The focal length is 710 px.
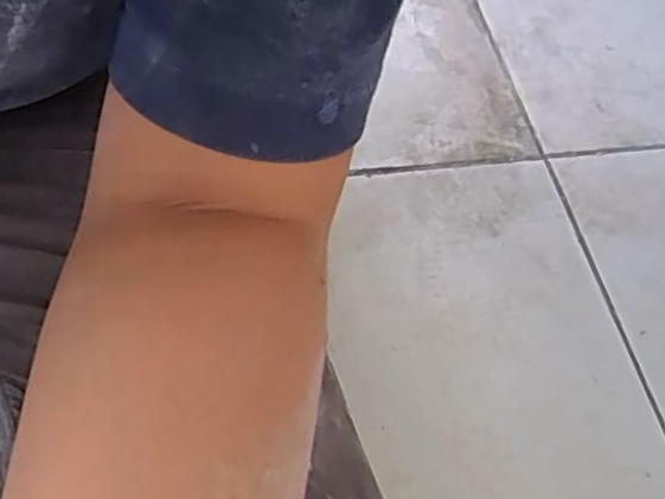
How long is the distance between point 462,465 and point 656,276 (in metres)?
0.227

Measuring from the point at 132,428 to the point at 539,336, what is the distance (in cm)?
40.3

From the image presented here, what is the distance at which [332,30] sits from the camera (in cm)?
20.3

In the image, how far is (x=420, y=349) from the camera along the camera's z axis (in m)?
0.513

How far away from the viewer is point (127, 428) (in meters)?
0.176

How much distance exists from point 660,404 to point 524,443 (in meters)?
0.109

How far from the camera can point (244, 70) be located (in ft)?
0.669

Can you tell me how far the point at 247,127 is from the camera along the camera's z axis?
0.698 feet

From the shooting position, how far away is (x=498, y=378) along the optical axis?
50.9 centimetres

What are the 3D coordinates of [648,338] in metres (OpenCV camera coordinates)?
(0.230, 0.062, 0.542)

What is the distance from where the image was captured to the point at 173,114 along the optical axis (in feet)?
0.701

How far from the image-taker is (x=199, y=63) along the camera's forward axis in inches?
8.00

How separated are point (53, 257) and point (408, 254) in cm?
31.4

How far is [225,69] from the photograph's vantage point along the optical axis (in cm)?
20.3

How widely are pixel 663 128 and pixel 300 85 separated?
1.775 ft

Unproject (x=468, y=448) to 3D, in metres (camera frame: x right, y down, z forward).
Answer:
(0.088, 0.128, 0.486)

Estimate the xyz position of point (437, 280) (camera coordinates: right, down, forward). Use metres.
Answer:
(0.077, 0.021, 0.539)
